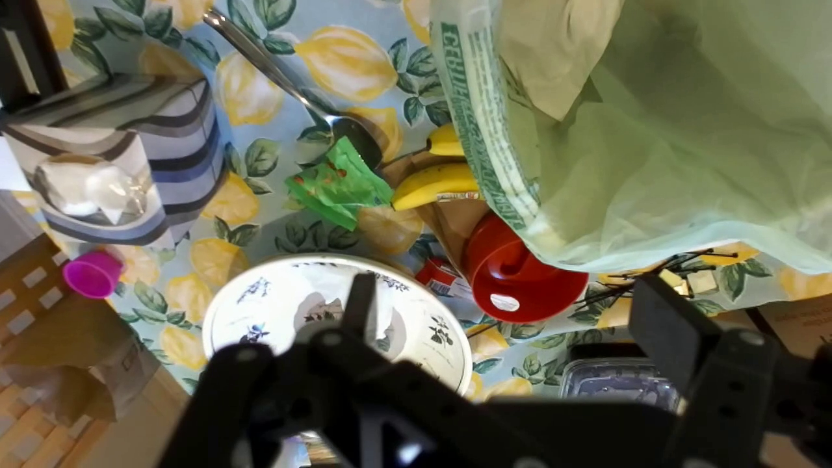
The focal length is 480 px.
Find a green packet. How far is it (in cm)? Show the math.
Location: (336, 187)
Edge pixels: (313, 209), (369, 168)
Size in pixels = √((369 − 313)² + (209 − 168)²) = 69 px
True size ≈ 7.4 cm
Depth = focal length × true size ÷ size in pixels = 480 × 7.4 ÷ 69 = 51.5 cm
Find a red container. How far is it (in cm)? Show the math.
Location: (524, 290)
Edge pixels: (466, 247), (562, 310)
Size in pixels = √((562 − 466)² + (310 − 247)²) = 115 px
True size ≈ 12.8 cm
Depth = focal length × true size ÷ size in pixels = 480 × 12.8 ÷ 115 = 53.4 cm
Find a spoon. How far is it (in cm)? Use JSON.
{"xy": [345, 125], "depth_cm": 47.4}
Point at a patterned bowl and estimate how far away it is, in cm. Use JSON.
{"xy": [287, 293], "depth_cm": 60.8}
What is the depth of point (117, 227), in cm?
41.2
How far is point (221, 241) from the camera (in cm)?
58.1
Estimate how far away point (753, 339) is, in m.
0.114
